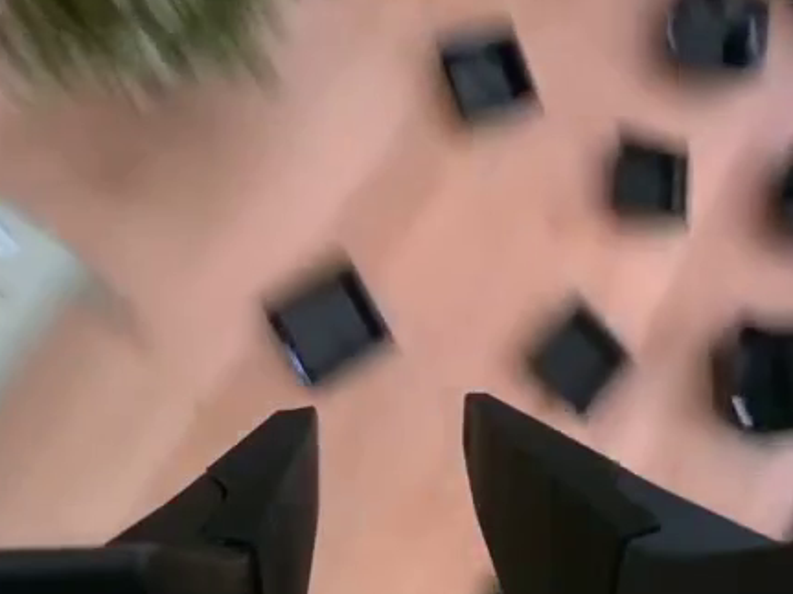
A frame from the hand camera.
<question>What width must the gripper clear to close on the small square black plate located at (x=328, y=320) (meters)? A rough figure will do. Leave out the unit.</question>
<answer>0.06</answer>
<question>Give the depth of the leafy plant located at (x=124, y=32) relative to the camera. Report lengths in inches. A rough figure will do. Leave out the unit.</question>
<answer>9</answer>
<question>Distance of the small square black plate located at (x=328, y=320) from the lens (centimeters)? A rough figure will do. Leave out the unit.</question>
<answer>37</answer>
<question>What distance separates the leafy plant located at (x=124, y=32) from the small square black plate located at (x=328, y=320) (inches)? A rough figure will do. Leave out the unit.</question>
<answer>8</answer>
